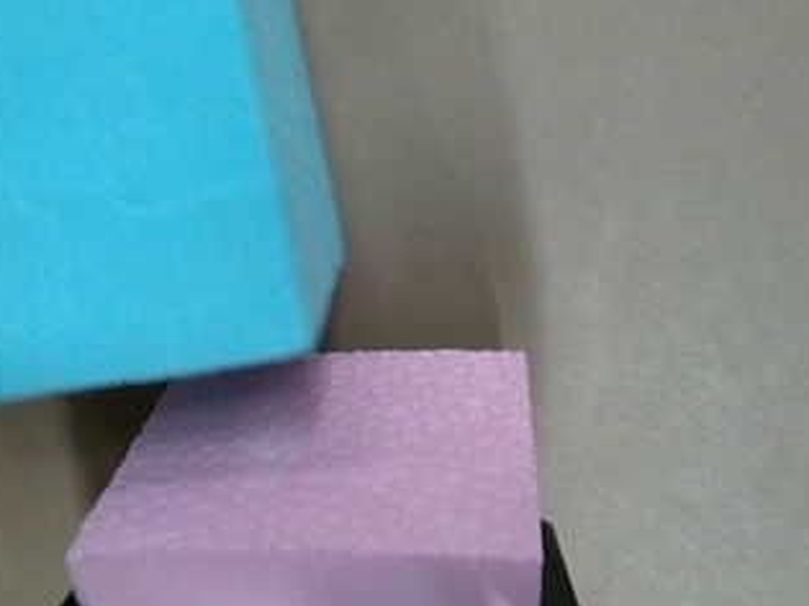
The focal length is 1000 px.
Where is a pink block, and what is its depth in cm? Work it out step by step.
Position in the image: (304, 561)
Opposite edges: (75, 584), (538, 584)
Size in pixels = 538 - 75 = 463 px
Physical size: about 5.6 cm
Distance from the camera = focal length * physical size / size in pixels = 1000 * 5.6 / 463 = 12.1 cm
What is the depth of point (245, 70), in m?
0.115
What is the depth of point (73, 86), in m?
0.114
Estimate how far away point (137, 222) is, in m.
0.116
